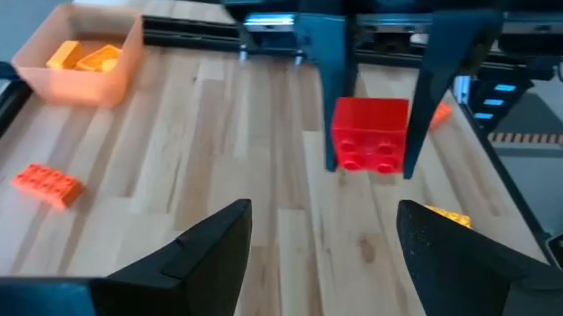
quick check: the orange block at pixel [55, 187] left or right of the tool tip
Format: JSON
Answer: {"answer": "left"}
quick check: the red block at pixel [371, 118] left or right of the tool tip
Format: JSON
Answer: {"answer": "right"}
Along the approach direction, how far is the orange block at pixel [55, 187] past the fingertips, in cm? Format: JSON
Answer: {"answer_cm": 23.4}
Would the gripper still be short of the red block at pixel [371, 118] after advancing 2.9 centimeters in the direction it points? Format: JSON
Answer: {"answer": true}
